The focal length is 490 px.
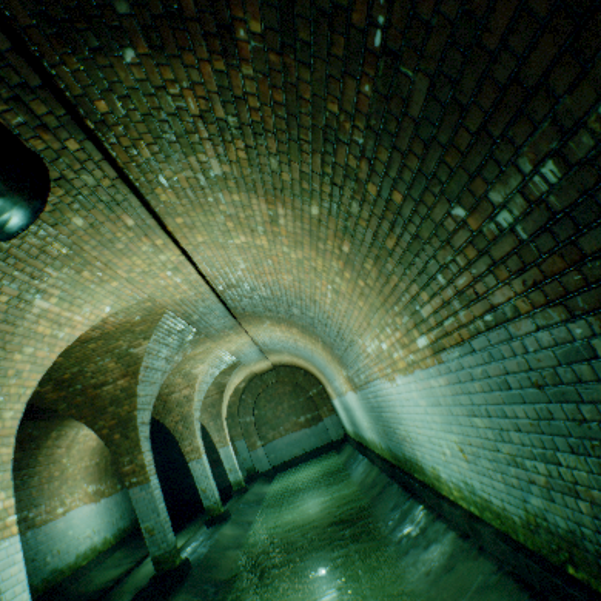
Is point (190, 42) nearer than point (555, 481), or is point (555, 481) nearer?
point (190, 42)

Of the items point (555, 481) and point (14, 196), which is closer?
point (14, 196)

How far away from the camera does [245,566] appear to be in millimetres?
9697

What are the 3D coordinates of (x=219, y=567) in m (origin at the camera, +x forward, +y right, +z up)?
(9.82, -1.63, -5.23)

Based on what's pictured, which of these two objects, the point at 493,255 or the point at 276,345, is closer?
the point at 493,255

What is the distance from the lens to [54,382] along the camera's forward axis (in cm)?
885

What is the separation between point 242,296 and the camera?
938 cm

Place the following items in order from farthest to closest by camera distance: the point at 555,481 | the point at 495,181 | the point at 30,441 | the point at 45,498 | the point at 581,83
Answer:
the point at 45,498 > the point at 30,441 > the point at 555,481 > the point at 495,181 > the point at 581,83

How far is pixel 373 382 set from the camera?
833 centimetres

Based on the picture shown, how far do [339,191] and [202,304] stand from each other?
5440 mm

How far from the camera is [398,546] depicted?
719cm

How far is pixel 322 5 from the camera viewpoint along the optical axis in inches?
83.9

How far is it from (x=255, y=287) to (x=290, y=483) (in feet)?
45.9

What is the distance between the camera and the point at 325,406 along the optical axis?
24.3 metres

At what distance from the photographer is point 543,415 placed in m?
2.89

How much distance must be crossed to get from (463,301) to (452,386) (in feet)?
4.28

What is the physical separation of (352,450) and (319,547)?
921cm

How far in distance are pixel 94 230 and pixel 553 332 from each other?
4.04 m

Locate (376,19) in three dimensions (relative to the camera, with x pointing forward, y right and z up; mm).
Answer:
(2023, 309, 1164)

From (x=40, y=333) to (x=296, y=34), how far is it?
4.74 m

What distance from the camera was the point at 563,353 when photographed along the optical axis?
7.82ft

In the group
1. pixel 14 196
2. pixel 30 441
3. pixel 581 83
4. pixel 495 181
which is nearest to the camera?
pixel 581 83

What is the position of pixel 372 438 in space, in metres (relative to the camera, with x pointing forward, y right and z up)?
(12.68, 1.73, -3.42)
